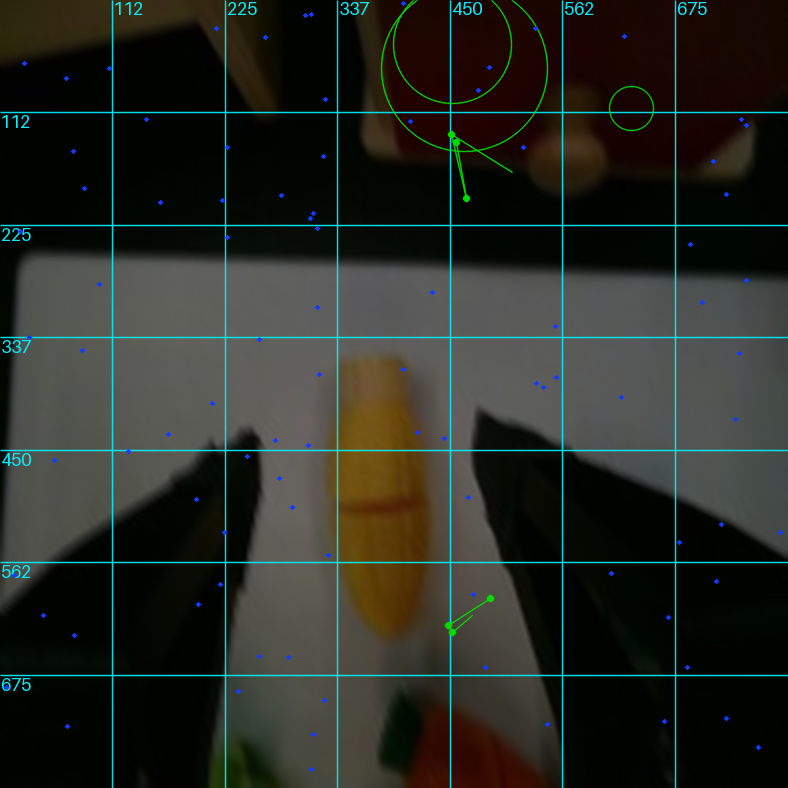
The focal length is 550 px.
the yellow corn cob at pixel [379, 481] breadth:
3.4 centimeters.
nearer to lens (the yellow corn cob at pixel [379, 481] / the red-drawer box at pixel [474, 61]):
The red-drawer box.
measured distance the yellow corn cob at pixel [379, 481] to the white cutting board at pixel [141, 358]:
12.7 centimeters.
